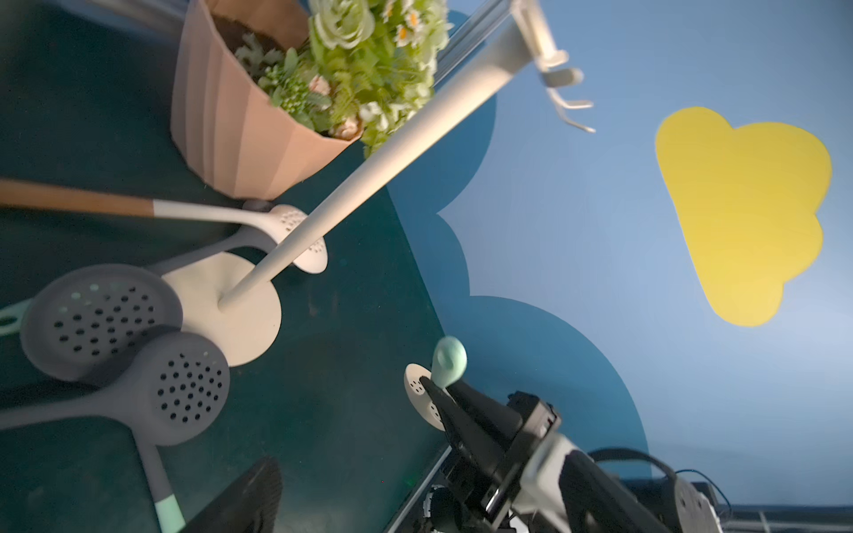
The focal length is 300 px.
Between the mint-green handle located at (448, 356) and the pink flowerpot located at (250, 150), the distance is 12.0 inches.
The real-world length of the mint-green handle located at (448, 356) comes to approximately 1.5 inches.
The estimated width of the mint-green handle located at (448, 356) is 1.1 inches.
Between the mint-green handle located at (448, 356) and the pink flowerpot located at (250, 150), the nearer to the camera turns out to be the mint-green handle.
